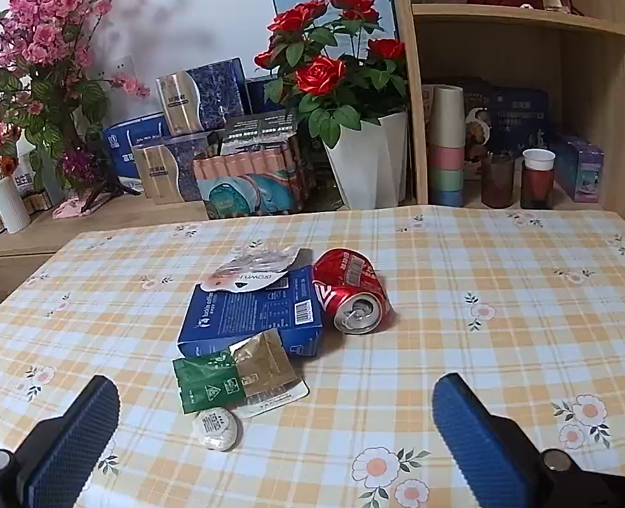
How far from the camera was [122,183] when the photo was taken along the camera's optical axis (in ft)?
3.62

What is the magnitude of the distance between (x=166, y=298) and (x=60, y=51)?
83.6cm

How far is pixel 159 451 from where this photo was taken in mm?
310

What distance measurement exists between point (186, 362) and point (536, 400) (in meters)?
0.34

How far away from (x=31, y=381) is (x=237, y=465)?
323mm

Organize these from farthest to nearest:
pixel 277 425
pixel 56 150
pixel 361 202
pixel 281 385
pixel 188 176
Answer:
pixel 56 150, pixel 188 176, pixel 361 202, pixel 281 385, pixel 277 425

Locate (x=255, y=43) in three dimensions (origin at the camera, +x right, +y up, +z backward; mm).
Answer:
(-138, 555, -915)

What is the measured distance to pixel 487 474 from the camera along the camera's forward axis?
0.07 metres

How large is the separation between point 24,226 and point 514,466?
147.8cm

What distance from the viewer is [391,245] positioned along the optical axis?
58.0 centimetres

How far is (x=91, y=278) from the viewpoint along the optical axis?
61.8 centimetres

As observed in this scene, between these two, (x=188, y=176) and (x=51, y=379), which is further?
(x=188, y=176)

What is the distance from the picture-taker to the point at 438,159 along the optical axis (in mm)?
664

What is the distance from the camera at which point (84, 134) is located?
1073mm

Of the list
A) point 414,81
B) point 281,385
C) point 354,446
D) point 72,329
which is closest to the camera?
point 354,446

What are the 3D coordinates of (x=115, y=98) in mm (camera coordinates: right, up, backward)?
(-614, 504, -1061)

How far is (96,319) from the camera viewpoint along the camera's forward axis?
19.99 inches

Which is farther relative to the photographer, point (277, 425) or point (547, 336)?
point (547, 336)

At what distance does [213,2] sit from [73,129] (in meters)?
0.58

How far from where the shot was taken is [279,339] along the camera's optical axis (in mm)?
374

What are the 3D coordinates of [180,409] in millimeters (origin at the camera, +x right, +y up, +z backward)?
(-131, -156, -355)

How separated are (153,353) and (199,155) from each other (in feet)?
1.50

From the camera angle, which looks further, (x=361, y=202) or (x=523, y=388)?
(x=361, y=202)
